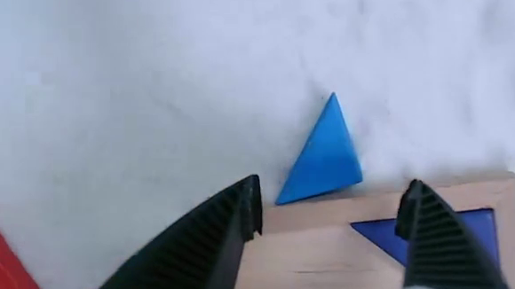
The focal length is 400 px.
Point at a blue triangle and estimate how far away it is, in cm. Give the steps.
Location: (327, 167)
Endpoints: (304, 148), (362, 178)
Size in pixels = √((362 − 304)² + (178 − 148)²) = 65 px
Actual size ≈ 2.3 cm
Depth = focal length × actual size ÷ size in pixels = 400 × 2.3 ÷ 65 = 14.2 cm
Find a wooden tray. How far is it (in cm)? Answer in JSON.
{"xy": [314, 280], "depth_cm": 16.0}
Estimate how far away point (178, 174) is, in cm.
16.6
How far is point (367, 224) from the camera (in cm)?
14.4
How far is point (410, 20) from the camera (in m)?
0.139
